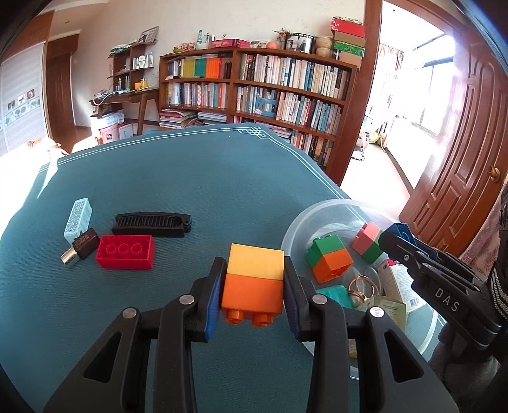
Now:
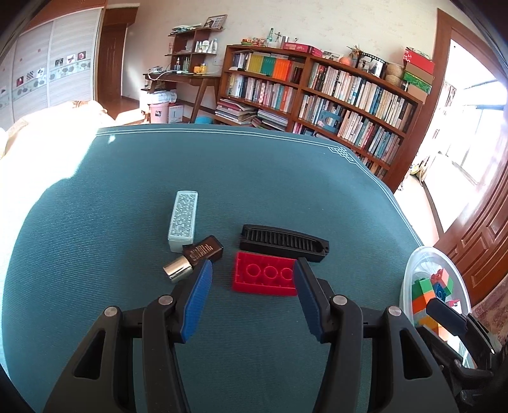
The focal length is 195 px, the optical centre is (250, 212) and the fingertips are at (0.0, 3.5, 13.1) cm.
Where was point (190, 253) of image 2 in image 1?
[75, 243]
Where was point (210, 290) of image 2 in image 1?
[90, 269]
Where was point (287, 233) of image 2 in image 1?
[149, 215]
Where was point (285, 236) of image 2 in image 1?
[147, 218]
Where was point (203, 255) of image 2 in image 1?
[82, 242]
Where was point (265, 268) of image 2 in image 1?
[119, 246]
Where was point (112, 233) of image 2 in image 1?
[41, 242]
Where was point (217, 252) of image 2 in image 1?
[93, 239]
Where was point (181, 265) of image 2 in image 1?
[71, 253]
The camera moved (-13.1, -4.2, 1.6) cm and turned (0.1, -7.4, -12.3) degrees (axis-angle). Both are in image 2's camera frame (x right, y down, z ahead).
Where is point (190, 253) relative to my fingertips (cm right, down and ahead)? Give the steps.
In image 1: (75, 243)
Lens distortion: too large to triangulate
Depth by eye ≈ 16.4 cm
Right of the camera ≈ -5.3 cm
Down from the camera ≈ 3.6 cm
From the fingertips = (right, down, depth) - fingertips = (-5.3, 3.6, 16.4) - (0.0, 3.5, 13.1) = (-5.3, 0.1, 3.3) cm
Would the fingertips close on that exact spot? no
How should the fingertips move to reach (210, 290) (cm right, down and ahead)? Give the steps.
In image 1: (90, 269)
Lens distortion: too large to triangulate
Depth by eye ≈ 16.1 cm
Right of the camera ≈ -3.6 cm
Down from the camera ≈ 6.9 cm
From the fingertips = (right, down, depth) - fingertips = (-3.6, 6.9, 16.1) - (0.0, 3.5, 13.1) = (-3.6, 3.4, 3.0) cm
Would the fingertips close on that exact spot? no
